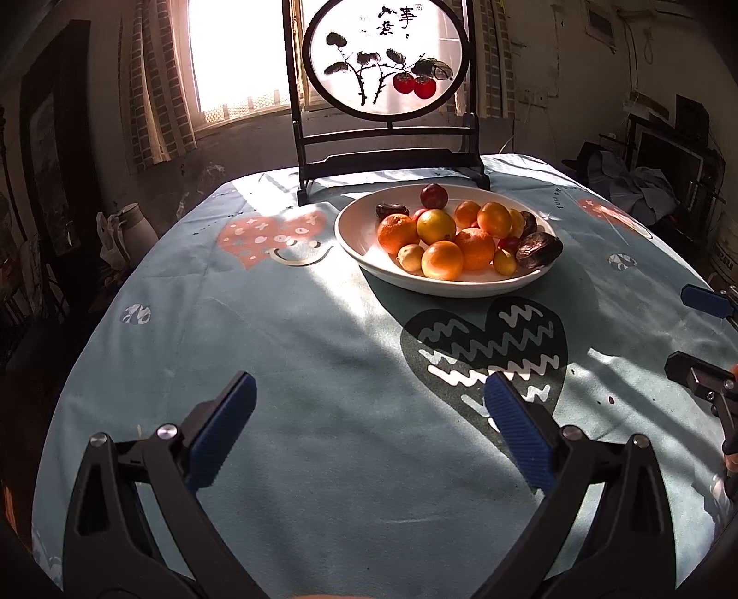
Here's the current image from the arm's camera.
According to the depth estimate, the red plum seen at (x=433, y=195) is 37.1 cm from the camera.
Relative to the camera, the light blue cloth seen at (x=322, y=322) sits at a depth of 23.8 cm.
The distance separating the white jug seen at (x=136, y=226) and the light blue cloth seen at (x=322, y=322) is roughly 89.2 cm.
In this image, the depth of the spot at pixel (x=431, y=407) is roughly 17.3 cm.
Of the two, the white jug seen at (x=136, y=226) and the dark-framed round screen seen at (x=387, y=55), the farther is the white jug.
